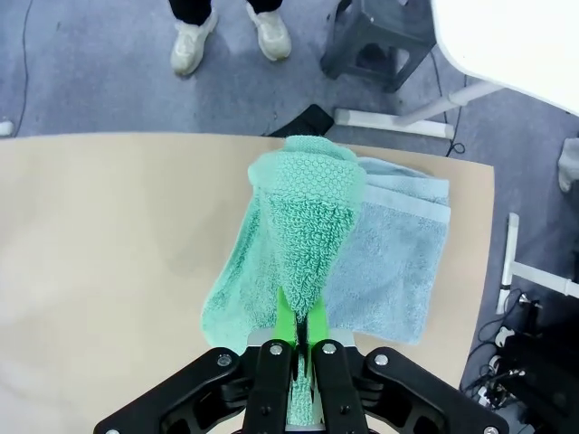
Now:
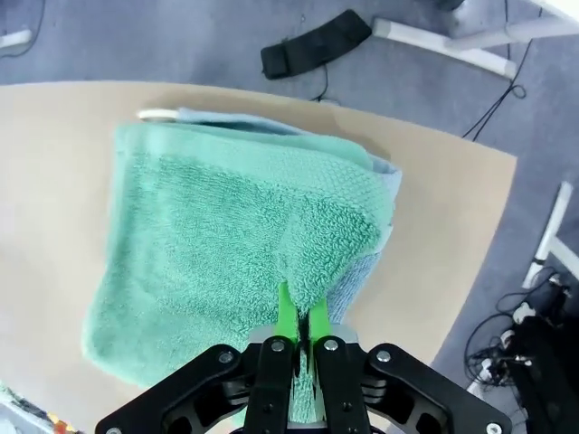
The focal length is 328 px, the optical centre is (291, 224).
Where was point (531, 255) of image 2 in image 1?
[498, 283]
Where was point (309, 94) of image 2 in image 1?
hidden
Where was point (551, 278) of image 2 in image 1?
[520, 299]
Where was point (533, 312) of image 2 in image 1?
[512, 332]
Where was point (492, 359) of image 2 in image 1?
[487, 385]
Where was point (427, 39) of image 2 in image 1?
[380, 120]
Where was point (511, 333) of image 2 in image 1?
[497, 357]
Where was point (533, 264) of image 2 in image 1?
[501, 291]
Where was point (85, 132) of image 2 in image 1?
[237, 173]
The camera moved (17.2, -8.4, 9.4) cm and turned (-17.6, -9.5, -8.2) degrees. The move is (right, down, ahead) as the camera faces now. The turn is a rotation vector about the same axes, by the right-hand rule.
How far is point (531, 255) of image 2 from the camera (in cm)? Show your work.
In image 1: (498, 283)
Lens distortion: too large to triangulate
Estimated depth: about 113.7 cm
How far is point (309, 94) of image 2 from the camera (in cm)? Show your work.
In image 1: hidden, so can't triangulate
Estimated depth: about 101.6 cm
